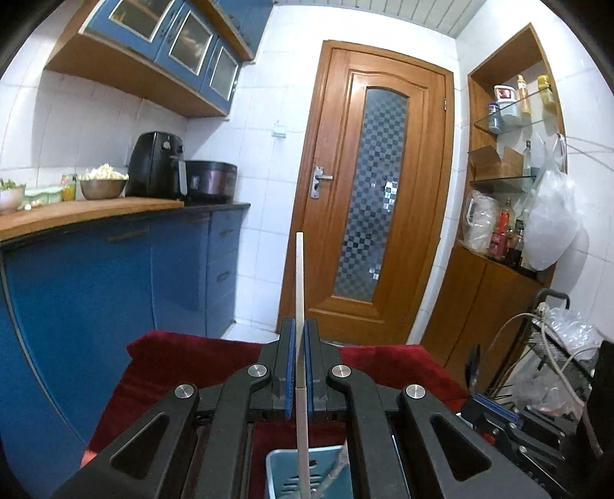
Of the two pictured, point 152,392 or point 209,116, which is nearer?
point 152,392

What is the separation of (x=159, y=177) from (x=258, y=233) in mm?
691

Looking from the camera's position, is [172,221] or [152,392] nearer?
[152,392]

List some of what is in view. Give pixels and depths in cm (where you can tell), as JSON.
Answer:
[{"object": "red cloth", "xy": [184, 365], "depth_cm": 31.3}, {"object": "wooden door", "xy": [368, 192], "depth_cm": 123.7}, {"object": "pale chopstick", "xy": [299, 292]}, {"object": "light blue utensil holder", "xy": [280, 466]}]

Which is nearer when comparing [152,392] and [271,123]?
[152,392]

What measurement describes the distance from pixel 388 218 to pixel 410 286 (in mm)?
431

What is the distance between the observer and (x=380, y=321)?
1.396 metres

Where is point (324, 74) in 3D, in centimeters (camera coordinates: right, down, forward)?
(13.2, -110.9, 106.8)

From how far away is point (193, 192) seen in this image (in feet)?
3.453

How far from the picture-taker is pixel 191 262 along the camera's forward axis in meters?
0.867

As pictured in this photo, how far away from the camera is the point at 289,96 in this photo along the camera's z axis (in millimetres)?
1137

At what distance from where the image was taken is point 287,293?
1.430 meters

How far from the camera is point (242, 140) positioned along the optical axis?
4.045ft

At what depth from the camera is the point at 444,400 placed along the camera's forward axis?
29.4 cm

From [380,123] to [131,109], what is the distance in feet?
4.349

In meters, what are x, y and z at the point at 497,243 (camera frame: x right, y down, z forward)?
(0.838, -0.080, 0.758)

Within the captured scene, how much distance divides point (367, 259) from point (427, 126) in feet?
2.909

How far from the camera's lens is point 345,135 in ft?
3.821
